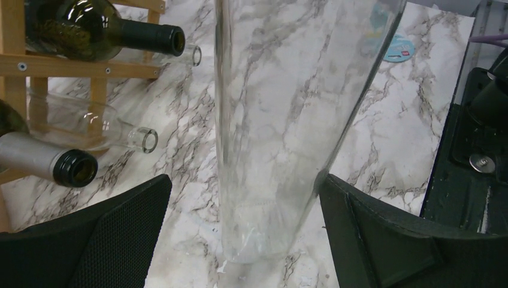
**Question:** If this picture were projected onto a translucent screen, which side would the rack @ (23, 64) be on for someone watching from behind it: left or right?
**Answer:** right

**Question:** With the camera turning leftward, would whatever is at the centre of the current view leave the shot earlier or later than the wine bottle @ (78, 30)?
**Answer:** earlier

